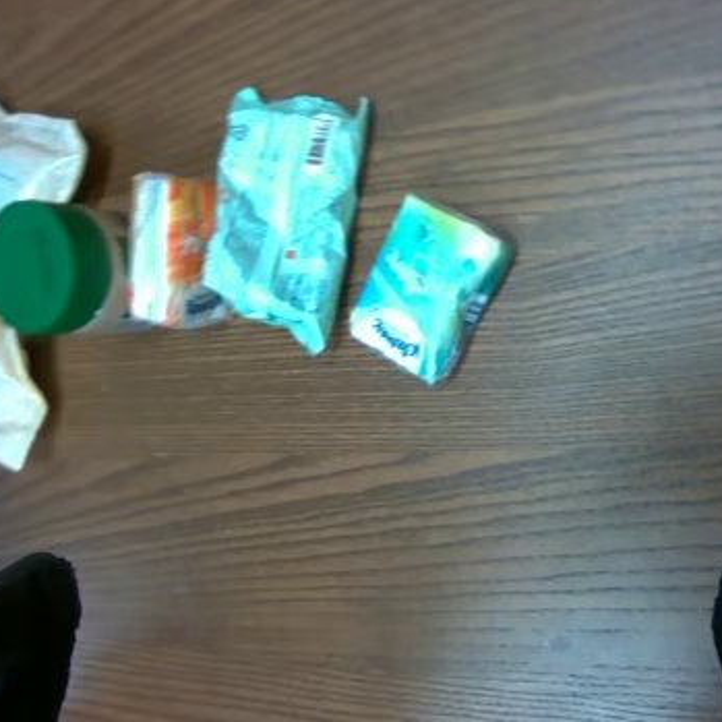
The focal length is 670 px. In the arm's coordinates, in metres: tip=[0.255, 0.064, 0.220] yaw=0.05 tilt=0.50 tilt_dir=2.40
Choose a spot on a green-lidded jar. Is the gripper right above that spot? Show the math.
Green-lidded jar: pixel (54, 245)
Spot straight below the gripper: (591, 387)
Offset right in the image: about -0.242 m
Offset up in the image: about 0.064 m
Image right, in the arm's axes = (cos(yaw), sin(yaw)) = (cos(0.05), sin(0.05)) = (0.999, 0.050)
Image up, in the arm's axes = (-sin(yaw), cos(yaw)) = (-0.050, 0.999)
Move = offset right * image right + offset up * image up = -0.242 * (0.999, 0.050) + 0.064 * (-0.050, 0.999) = (-0.245, 0.052) m
Goal = tip + move = (0.255, 0.064) + (-0.245, 0.052) = (0.010, 0.116) m
Distance to move = sqrt((-0.245)^2 + 0.052^2) = 0.250 m
Lined up (within 0.02 m)? 0.250 >= 0.02, so no
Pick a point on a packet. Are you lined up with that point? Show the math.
Packet: pixel (288, 162)
Spot straight below the gripper: (591, 387)
Offset right in the image: about -0.151 m
Offset up in the image: about 0.109 m
Image right, in the arm's axes = (cos(yaw), sin(yaw)) = (cos(0.05), sin(0.05)) = (0.999, 0.050)
Image up, in the arm's axes = (-sin(yaw), cos(yaw)) = (-0.050, 0.999)
Move = offset right * image right + offset up * image up = -0.151 * (0.999, 0.050) + 0.109 * (-0.050, 0.999) = (-0.156, 0.101) m
Goal = tip + move = (0.255, 0.064) + (-0.156, 0.101) = (0.099, 0.165) m
Distance to move = sqrt((-0.156)^2 + 0.101^2) = 0.186 m
Lined up (within 0.02 m)? 0.186 >= 0.02, so no
